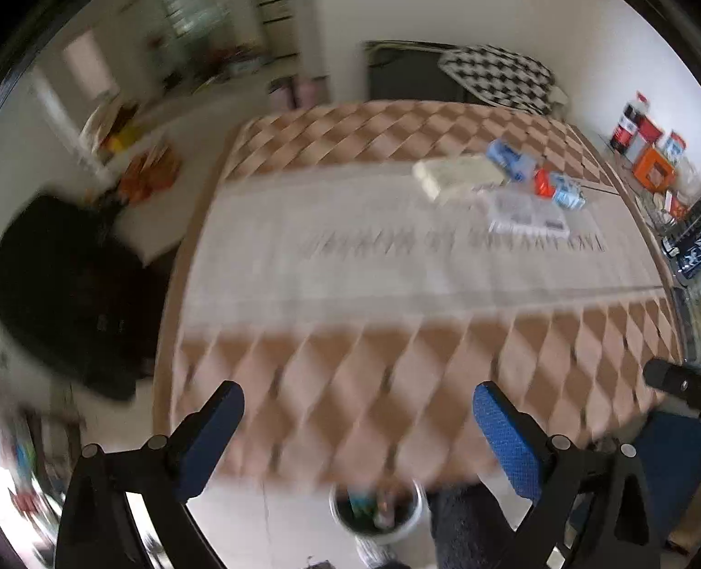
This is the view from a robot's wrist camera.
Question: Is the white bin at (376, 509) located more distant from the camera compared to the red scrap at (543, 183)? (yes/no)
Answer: Yes.

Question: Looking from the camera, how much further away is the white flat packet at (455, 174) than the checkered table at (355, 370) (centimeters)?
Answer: Approx. 11.4cm.

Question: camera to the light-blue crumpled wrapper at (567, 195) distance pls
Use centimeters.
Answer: Approx. 33.3cm.

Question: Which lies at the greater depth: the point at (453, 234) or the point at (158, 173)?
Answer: The point at (158, 173).

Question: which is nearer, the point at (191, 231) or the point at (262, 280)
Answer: The point at (262, 280).

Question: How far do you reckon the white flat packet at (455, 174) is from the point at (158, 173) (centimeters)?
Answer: Approx. 192.4cm.

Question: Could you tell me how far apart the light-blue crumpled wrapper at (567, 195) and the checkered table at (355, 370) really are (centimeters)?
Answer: Approx. 42.0cm.

